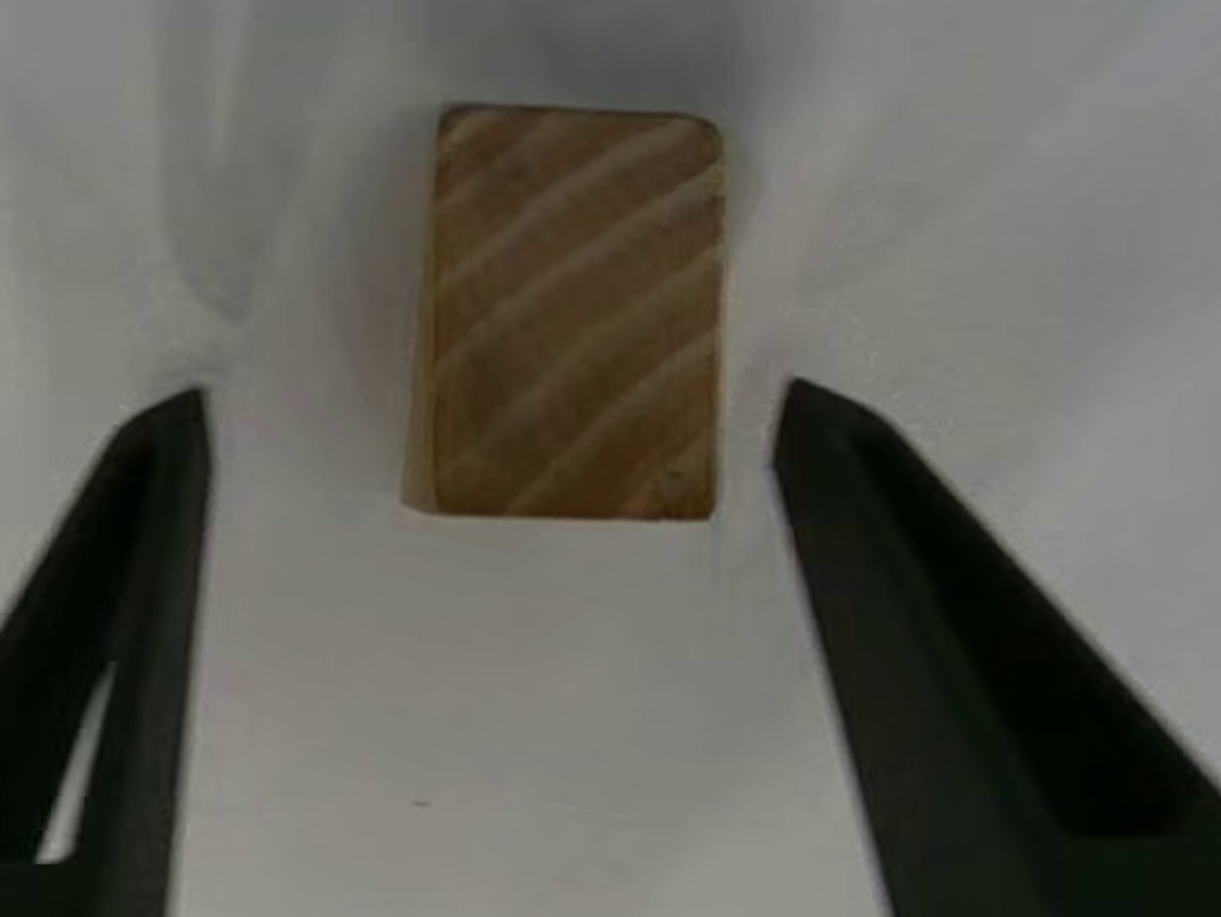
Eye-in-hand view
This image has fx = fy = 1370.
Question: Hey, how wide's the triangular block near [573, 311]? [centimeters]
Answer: 2.5 cm

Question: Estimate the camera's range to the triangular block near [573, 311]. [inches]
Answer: 4.5 in

